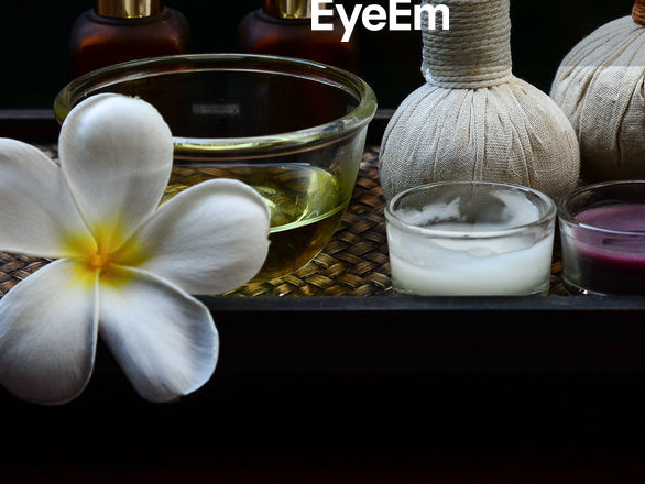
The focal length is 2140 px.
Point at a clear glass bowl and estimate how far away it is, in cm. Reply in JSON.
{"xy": [257, 135], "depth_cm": 74.4}
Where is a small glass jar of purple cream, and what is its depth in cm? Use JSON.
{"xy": [643, 238], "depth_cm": 65.5}
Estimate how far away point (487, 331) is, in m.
0.641
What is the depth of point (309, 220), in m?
0.690
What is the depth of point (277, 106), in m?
0.754
